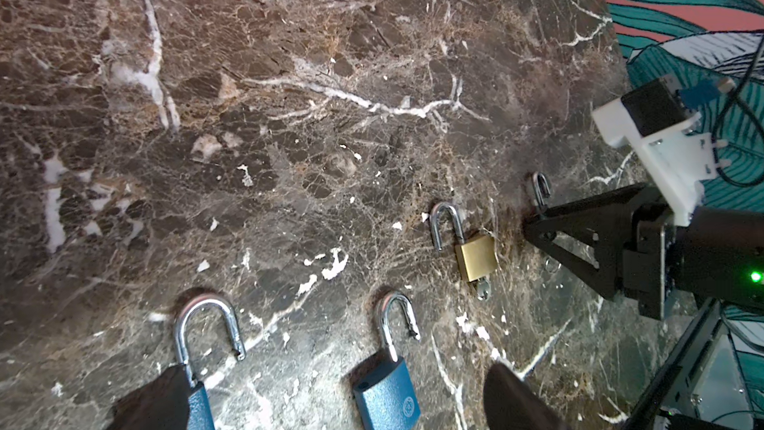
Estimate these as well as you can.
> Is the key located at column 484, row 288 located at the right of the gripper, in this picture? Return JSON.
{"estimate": true}
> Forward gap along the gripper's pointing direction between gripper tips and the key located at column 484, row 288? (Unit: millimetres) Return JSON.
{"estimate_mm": 152}
